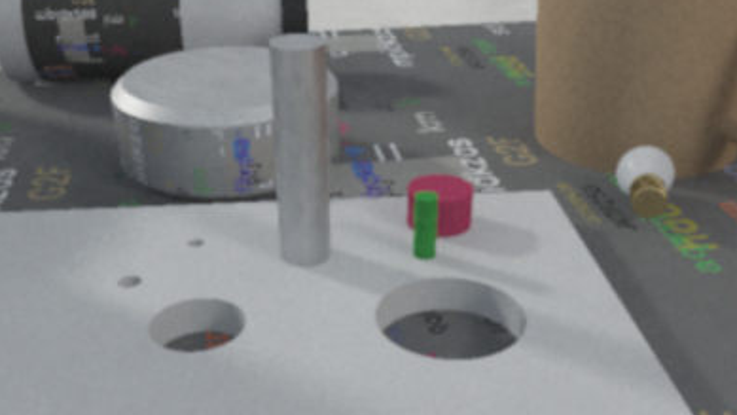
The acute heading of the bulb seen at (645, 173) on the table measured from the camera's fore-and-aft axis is 12°.
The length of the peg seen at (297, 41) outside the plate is 6 cm.
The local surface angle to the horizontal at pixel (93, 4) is 62°.
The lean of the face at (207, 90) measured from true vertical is 90°.
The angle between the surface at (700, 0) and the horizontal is 86°.
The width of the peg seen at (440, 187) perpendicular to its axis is 2 cm.
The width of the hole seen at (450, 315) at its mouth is 4 cm.
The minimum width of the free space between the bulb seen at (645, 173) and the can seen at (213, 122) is 10 cm.
